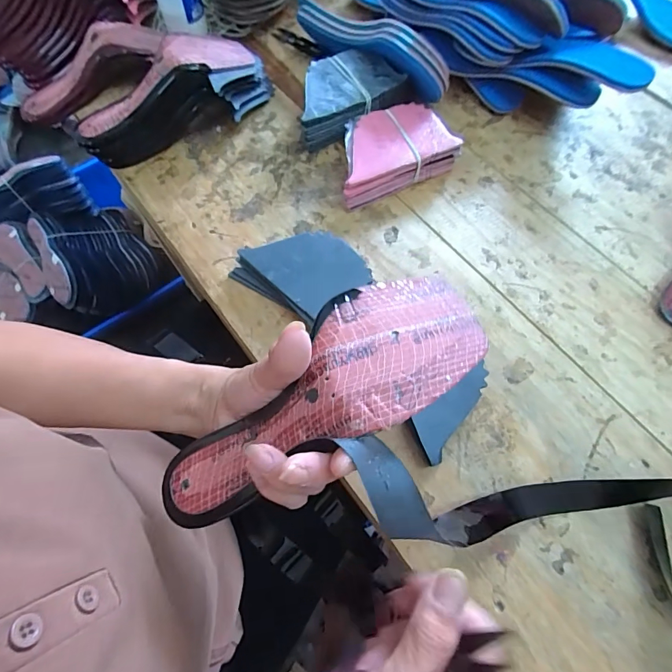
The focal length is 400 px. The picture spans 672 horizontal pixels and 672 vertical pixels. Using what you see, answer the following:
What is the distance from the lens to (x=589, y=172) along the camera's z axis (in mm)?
474

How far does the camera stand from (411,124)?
46.3 centimetres

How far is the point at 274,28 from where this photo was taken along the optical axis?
58.3cm

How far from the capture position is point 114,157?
0.472 meters

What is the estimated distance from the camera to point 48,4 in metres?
0.481

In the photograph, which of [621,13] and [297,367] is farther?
[621,13]

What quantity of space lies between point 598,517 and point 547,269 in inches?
9.43

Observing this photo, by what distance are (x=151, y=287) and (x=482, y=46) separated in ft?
2.774

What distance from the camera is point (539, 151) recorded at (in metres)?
0.488

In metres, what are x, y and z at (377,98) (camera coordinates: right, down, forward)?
(0.049, -0.278, 0.472)

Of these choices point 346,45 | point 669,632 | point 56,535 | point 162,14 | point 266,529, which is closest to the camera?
point 56,535

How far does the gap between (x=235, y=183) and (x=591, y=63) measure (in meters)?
0.426

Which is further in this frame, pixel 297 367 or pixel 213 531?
pixel 213 531

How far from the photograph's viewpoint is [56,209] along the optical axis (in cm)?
108.8

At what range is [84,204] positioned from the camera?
111.3cm

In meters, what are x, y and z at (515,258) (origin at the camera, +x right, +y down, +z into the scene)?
(0.192, -0.083, 0.432)

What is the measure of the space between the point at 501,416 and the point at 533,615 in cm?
15.2

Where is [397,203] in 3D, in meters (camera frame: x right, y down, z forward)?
(0.070, -0.151, 0.460)

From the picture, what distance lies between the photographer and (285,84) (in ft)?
1.809

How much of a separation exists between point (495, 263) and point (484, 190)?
10.0 cm

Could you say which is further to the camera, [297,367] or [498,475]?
[498,475]

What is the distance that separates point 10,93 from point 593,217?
6.013ft

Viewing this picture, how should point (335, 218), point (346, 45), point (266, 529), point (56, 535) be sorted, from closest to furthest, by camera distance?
point (56, 535), point (266, 529), point (335, 218), point (346, 45)
